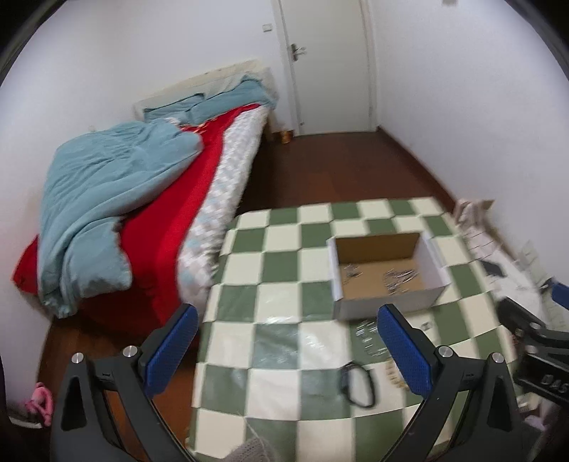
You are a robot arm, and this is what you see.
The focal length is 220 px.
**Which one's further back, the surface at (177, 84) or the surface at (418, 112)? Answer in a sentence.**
Of the two, the surface at (177, 84) and the surface at (418, 112), the farther is the surface at (177, 84).

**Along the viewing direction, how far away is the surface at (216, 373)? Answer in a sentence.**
The z-distance from the camera to the surface at (216, 373) is 0.28 m.

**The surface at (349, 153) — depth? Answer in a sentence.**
The range from the camera to the surface at (349, 153) is 1.69 m.

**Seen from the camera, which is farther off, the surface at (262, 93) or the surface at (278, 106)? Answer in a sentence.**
Given the surface at (262, 93) and the surface at (278, 106), the farther one from the lens is the surface at (278, 106).

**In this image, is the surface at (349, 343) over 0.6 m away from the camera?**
no

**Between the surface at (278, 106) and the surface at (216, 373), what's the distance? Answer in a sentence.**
The distance from the surface at (278, 106) to the surface at (216, 373) is 2.24 m.

